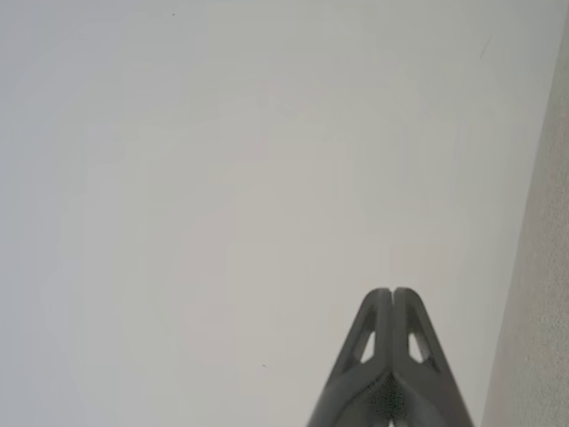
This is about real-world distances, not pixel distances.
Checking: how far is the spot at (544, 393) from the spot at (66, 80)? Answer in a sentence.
The estimated distance from the spot at (66, 80) to the spot at (544, 393) is 589mm.

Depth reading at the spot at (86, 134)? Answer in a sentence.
From the viewpoint of this photo, the spot at (86, 134) is 616mm away.

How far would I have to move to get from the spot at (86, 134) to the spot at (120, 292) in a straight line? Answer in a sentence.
Taking depth into account, the spot at (86, 134) and the spot at (120, 292) are 220mm apart.

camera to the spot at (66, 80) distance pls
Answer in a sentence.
The camera depth at the spot at (66, 80) is 594mm.

